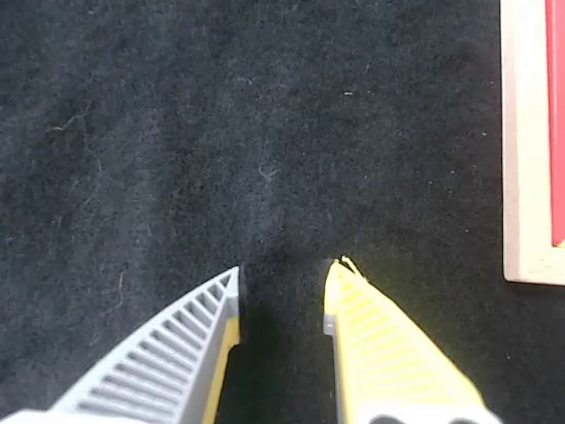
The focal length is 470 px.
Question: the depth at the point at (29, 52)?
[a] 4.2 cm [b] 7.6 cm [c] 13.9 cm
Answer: [c] 13.9 cm

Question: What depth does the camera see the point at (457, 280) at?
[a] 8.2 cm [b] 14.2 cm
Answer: [b] 14.2 cm

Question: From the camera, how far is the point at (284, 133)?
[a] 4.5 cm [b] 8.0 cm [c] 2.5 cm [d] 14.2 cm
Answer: [d] 14.2 cm

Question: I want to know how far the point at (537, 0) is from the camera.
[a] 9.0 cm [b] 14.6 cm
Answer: [b] 14.6 cm

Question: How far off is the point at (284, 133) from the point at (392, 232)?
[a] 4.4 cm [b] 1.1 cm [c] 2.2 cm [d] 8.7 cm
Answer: [a] 4.4 cm

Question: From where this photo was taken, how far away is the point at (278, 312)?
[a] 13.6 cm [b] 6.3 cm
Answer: [a] 13.6 cm

